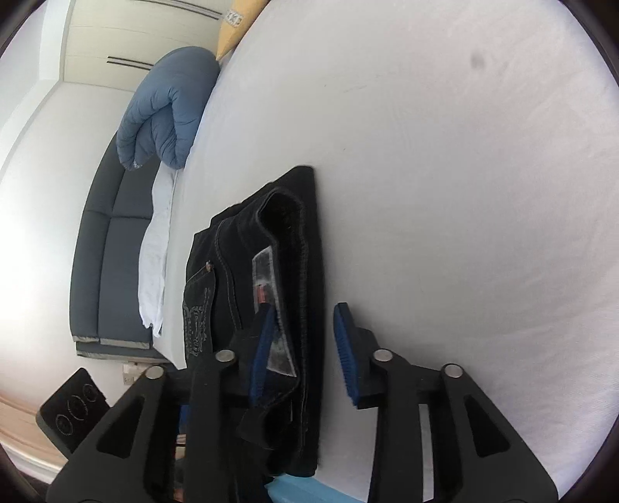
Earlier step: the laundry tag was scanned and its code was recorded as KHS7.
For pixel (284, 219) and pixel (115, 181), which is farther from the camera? Pixel (115, 181).
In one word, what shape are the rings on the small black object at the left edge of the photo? Circular
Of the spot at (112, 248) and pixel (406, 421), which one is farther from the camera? The spot at (112, 248).
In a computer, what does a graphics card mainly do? It renders images for display.
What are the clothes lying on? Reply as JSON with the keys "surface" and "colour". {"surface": "sheet", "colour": "white"}
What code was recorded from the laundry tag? The code recorded from the laundry tag was KHS7.
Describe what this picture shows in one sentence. A black gripper with blue pads reaches toward folded dark jeans on a white sheet, with a rolled blue item and a dark padded panel in the background.
